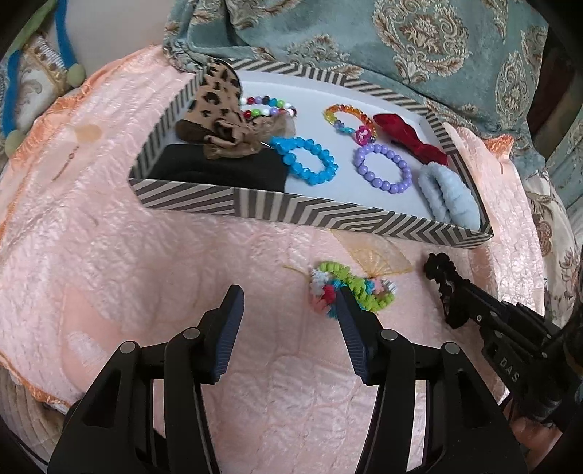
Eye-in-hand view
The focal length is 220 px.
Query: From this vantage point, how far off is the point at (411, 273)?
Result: approximately 0.164 m
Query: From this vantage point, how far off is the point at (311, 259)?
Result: approximately 0.157 m
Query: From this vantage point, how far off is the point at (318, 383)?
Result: approximately 0.116 m
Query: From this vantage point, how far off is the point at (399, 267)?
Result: approximately 0.165 m
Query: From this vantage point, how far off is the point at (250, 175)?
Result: approximately 0.140 m
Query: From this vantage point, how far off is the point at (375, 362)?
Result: approximately 0.067 m
